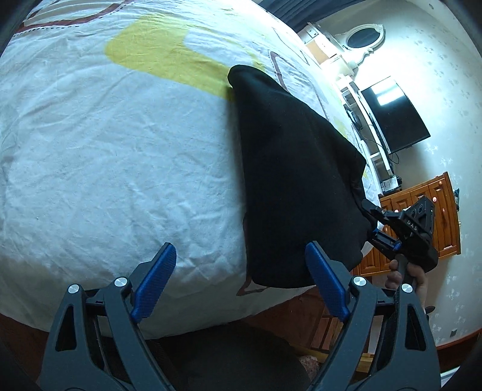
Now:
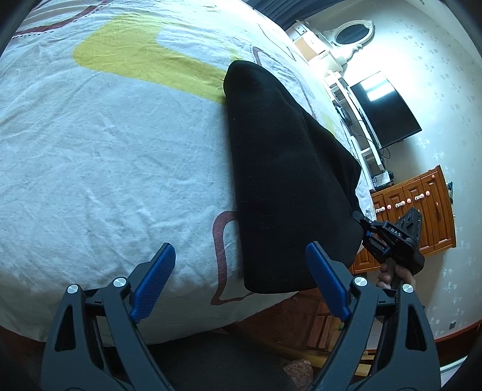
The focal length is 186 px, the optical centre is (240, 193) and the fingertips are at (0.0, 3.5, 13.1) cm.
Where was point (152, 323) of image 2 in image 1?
[176, 314]
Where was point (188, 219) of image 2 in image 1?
[223, 213]
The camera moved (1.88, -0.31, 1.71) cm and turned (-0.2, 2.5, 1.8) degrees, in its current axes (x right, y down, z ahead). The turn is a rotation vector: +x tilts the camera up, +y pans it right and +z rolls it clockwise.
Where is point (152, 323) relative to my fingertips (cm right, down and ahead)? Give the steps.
In image 1: (176, 314)
Lens distortion: too large to triangulate
Estimated depth ≈ 11.7 cm
Right of the camera ≈ -7.6 cm
Down from the camera ≈ 11.2 cm
Offset = (right, down, depth) - fingertips = (-7.6, 11.2, 11.7) - (0.0, 3.5, 13.1) = (-7.6, 7.7, -1.4) cm
Would closing now pinch that exact spot? no
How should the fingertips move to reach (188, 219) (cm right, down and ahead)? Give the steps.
In image 1: (223, 213)
Lens distortion: too large to triangulate
Estimated depth ≈ 13.3 cm
Right of the camera ≈ -3.9 cm
Down from the camera ≈ 1.9 cm
Offset = (right, down, depth) - fingertips = (-3.9, 1.9, 13.3) - (0.0, 3.5, 13.1) = (-3.9, -1.6, 0.2) cm
Would closing now pinch that exact spot? maybe
